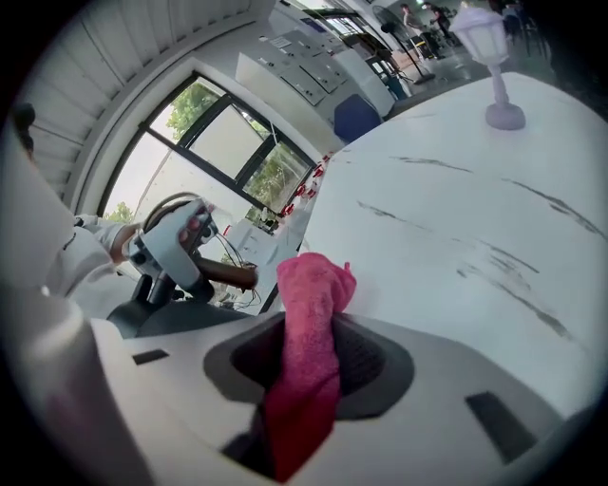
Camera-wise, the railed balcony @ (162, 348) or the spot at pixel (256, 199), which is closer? No railed balcony in view
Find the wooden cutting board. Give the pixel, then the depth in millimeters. Not found
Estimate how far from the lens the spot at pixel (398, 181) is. 211 mm
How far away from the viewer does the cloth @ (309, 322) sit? 81 mm
